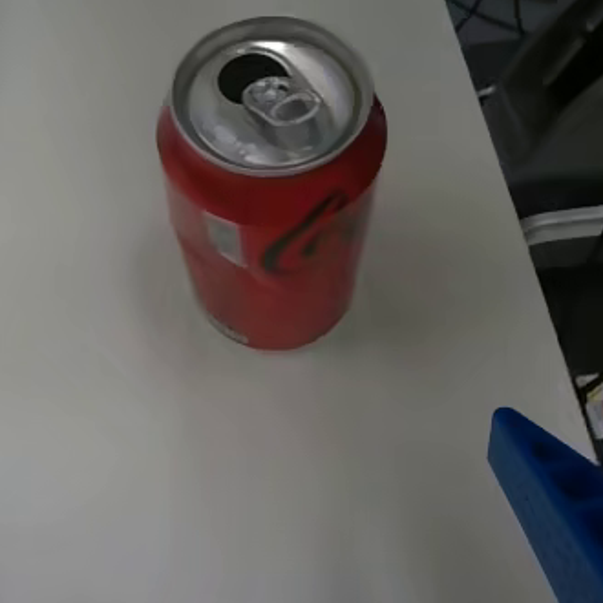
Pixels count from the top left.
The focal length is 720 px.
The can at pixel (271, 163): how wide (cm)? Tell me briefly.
A gripper closing on the can at pixel (271, 163) needs an opening of about 6.0cm.
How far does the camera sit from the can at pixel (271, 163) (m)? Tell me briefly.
Seen from the camera, the can at pixel (271, 163) lies at a depth of 0.185m.
